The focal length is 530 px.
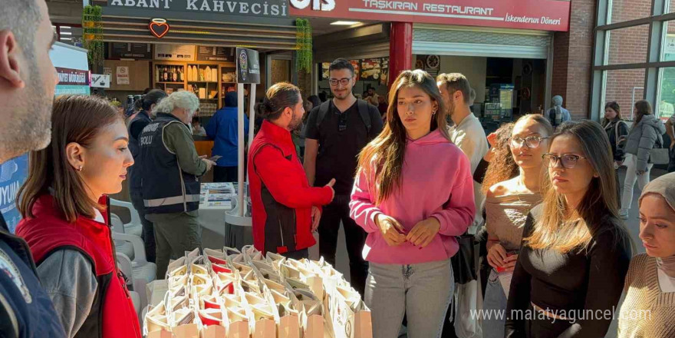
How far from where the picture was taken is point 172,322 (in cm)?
180

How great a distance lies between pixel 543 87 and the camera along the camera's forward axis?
14.3 m

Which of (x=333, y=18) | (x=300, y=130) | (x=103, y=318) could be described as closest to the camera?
(x=103, y=318)

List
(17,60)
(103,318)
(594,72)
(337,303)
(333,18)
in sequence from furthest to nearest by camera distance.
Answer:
(594,72) → (333,18) → (337,303) → (103,318) → (17,60)

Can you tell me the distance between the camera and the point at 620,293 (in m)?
1.82

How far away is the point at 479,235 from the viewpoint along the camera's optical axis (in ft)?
9.07

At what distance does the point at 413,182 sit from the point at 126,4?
6.27m

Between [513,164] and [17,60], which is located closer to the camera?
[17,60]

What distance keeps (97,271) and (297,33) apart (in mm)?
6406

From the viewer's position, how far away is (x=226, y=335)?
70.5 inches

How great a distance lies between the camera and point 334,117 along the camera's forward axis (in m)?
3.87

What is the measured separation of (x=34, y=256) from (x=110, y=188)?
0.33 metres

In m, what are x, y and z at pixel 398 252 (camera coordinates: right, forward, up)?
(0.28, 2.43, -0.38)

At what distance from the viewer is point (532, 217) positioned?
7.20 ft

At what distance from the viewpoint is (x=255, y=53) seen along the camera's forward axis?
12.8ft

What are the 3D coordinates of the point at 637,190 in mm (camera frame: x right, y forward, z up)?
(5133, 9133, -361)

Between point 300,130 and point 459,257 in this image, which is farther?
point 300,130

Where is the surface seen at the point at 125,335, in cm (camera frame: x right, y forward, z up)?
(-58, 147, -46)

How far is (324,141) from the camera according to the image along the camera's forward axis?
3893 mm

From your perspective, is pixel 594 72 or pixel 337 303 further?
pixel 594 72

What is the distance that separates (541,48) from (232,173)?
29.1 feet

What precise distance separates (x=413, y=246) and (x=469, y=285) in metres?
0.78

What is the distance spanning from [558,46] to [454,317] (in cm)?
1090
